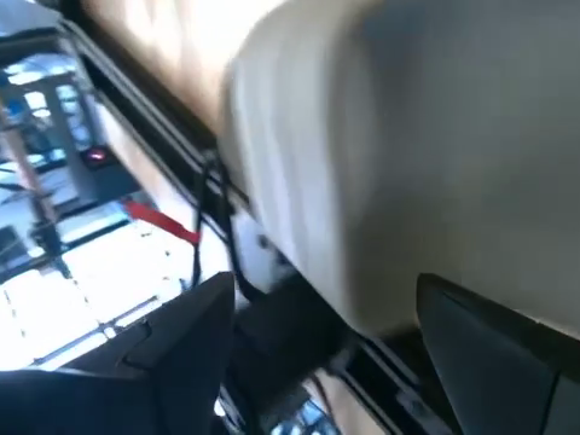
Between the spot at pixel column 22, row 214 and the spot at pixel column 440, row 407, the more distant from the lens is the spot at pixel column 22, row 214.
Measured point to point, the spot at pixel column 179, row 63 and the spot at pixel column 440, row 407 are 9.9 inches apart.
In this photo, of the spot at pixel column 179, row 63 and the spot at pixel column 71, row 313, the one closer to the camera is the spot at pixel column 179, row 63.
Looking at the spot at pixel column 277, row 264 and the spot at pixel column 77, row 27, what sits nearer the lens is the spot at pixel column 277, row 264.
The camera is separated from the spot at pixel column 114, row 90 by 13.8 inches.
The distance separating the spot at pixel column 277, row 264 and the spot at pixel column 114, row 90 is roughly 9.5 inches.
